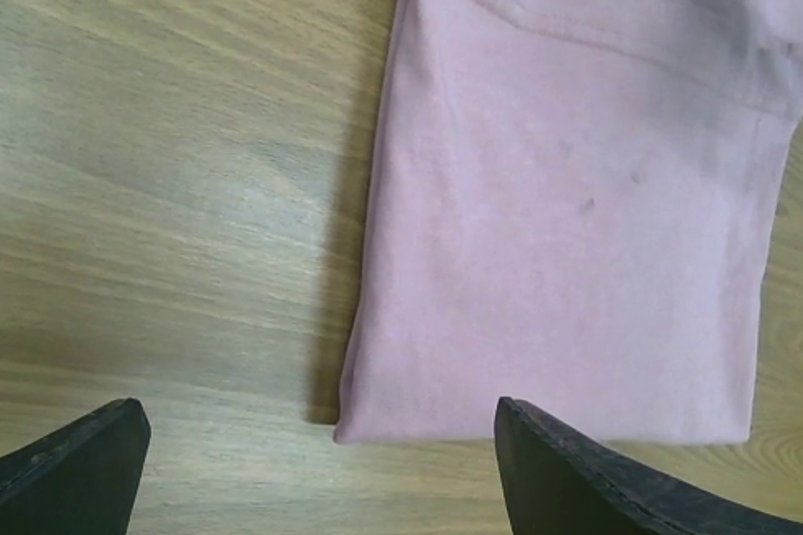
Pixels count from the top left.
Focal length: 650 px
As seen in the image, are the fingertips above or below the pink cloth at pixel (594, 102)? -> below
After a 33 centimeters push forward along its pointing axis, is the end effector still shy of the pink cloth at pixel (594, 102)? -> no
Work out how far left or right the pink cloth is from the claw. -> right by 11.3 centimeters
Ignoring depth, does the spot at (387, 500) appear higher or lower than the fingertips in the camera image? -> lower
